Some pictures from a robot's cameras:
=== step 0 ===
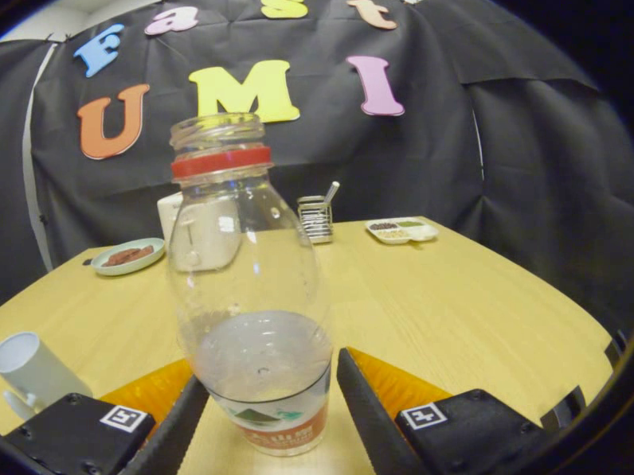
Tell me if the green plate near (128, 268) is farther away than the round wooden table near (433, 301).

Yep.

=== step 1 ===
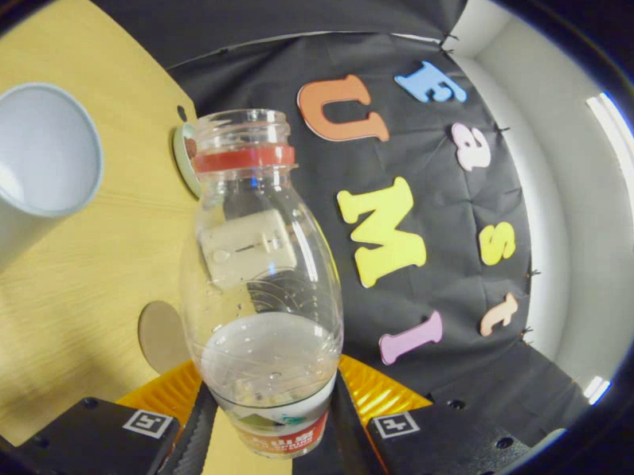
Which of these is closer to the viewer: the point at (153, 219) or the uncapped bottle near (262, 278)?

uncapped bottle near (262, 278)

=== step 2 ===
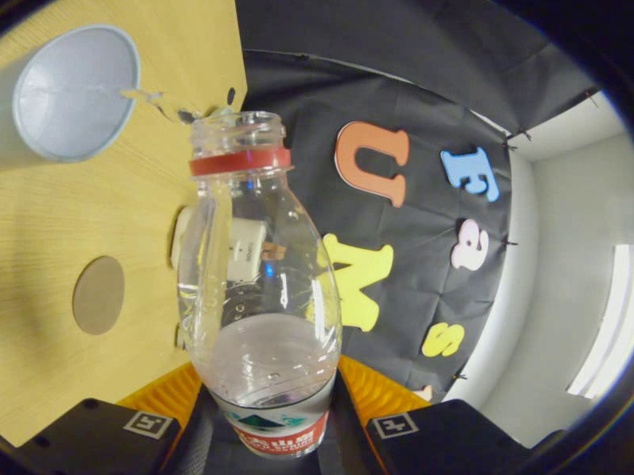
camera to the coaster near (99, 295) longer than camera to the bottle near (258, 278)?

Yep.

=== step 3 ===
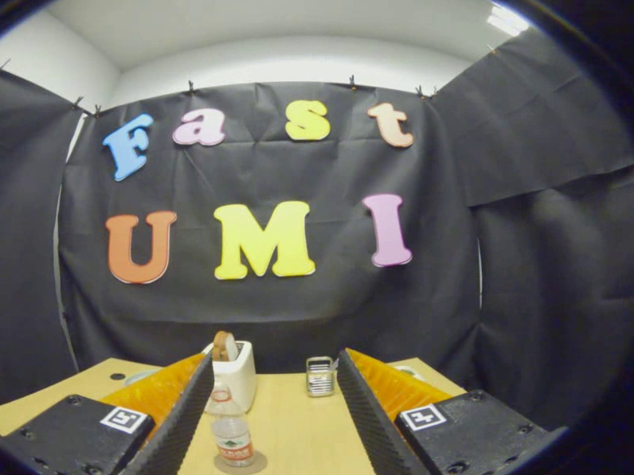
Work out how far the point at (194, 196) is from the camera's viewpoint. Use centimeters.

93.0

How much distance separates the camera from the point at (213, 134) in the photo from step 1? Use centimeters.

7.3

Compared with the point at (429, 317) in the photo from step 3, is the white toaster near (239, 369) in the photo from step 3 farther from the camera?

Nope.

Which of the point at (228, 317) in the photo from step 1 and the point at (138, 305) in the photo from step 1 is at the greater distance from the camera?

point at (138, 305) in the photo from step 1

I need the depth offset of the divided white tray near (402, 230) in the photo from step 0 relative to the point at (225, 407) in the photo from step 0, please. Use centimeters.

48.2

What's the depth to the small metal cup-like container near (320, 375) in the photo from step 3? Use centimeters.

58.6

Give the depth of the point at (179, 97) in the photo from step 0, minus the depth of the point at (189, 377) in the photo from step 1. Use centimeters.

58.1

